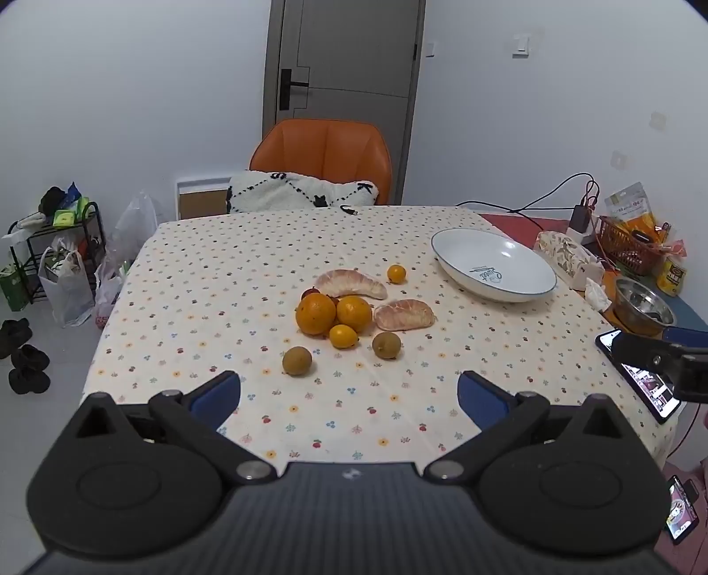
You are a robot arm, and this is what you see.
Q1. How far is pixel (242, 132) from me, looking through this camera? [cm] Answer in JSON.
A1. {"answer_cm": 157.4}

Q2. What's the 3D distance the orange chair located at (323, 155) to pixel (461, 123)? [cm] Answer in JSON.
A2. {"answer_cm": 80.6}

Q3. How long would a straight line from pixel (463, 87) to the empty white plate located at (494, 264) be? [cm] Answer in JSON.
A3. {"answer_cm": 130.6}

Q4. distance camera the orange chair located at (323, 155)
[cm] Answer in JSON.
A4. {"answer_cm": 108.0}

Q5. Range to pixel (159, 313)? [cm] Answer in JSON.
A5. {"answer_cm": 35.2}

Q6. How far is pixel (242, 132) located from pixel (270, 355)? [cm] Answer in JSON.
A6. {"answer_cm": 165.5}

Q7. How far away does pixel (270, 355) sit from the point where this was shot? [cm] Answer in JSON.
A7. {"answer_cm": 32.0}

